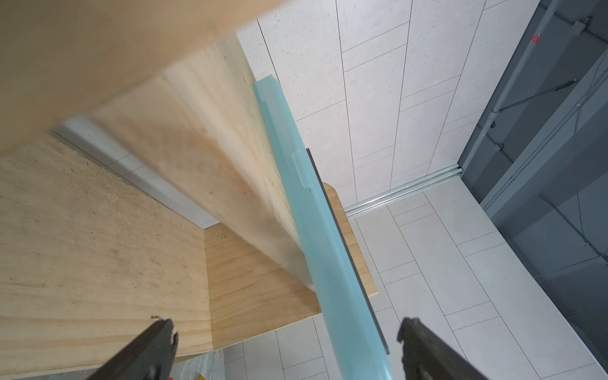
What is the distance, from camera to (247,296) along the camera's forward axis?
0.389 m

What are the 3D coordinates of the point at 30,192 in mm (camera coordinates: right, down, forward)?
(-237, 1, 194)

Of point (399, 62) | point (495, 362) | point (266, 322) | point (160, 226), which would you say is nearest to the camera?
point (160, 226)

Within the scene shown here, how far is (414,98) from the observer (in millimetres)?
567

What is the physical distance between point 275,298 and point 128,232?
22.4 centimetres

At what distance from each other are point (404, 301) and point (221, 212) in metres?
0.826

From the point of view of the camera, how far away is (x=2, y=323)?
0.498 ft

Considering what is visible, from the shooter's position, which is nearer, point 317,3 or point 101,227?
point 101,227

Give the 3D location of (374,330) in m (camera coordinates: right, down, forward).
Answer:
(0.031, 0.059, 0.110)

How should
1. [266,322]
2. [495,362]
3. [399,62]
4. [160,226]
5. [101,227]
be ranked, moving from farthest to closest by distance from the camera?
1. [495,362]
2. [399,62]
3. [266,322]
4. [160,226]
5. [101,227]

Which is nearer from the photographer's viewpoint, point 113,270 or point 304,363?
point 113,270

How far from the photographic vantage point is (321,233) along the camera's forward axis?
0.407 feet

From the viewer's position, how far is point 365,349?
0.102m

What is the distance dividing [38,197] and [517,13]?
0.731m

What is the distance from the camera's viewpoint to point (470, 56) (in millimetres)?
514

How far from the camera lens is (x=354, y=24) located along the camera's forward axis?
1.313 ft

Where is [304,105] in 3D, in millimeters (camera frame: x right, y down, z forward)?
(-3, -161, 498)

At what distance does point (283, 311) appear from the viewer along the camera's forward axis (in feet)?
1.206

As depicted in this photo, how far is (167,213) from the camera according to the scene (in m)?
0.365

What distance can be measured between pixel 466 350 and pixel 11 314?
89.4 centimetres

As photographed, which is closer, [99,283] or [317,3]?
[99,283]

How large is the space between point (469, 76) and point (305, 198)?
603mm

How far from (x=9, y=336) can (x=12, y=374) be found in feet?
0.078
